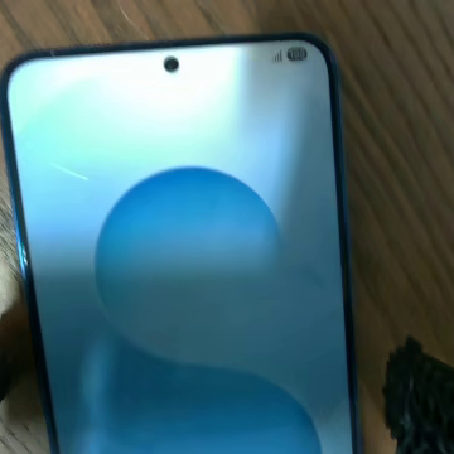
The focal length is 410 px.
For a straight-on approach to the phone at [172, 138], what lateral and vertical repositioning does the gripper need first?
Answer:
0.2 inches to the left / 2.0 inches up
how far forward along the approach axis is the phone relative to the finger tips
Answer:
0.8 inches
